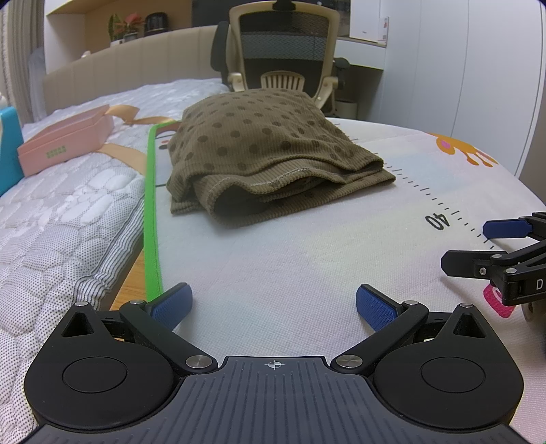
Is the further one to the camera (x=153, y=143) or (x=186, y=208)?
(x=153, y=143)

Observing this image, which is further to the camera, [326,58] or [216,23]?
[216,23]

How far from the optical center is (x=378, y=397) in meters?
0.044

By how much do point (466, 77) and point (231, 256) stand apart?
3.445 ft

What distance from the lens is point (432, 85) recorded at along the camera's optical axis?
0.857 meters

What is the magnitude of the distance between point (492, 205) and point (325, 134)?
0.814ft

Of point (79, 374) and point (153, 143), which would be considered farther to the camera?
point (153, 143)

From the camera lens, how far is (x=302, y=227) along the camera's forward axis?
206mm

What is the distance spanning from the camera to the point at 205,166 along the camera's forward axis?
21.1cm

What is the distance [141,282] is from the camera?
0.160 m

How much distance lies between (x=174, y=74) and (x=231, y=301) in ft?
4.811

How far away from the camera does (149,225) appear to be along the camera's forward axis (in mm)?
204

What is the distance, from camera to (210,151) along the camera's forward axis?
22.2 cm

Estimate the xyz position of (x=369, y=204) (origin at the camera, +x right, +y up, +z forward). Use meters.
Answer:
(0.091, 0.022, 0.235)

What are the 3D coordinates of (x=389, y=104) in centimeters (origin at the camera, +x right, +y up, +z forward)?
(68.9, 73.9, 131.1)

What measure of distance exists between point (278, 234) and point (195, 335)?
3.96 inches

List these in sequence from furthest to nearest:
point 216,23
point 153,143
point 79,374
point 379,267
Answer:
point 216,23, point 153,143, point 379,267, point 79,374

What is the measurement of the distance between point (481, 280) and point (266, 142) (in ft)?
0.772

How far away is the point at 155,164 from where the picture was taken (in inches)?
11.64

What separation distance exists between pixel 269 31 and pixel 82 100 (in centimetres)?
125.9

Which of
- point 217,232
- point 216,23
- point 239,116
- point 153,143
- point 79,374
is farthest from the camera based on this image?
point 216,23

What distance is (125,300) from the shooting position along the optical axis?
0.149m

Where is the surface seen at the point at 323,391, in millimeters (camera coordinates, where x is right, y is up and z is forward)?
(11, -36, 47)
